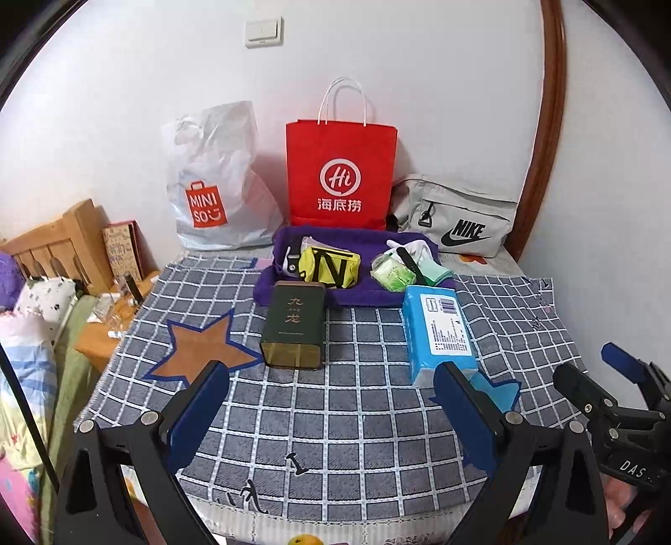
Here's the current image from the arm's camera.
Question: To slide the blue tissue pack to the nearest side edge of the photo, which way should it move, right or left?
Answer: Right.

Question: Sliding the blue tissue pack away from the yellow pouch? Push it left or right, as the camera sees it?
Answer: Right.

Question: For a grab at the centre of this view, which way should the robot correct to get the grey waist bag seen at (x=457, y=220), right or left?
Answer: Right.

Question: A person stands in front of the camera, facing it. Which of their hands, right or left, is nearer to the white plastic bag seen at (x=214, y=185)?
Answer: Right.

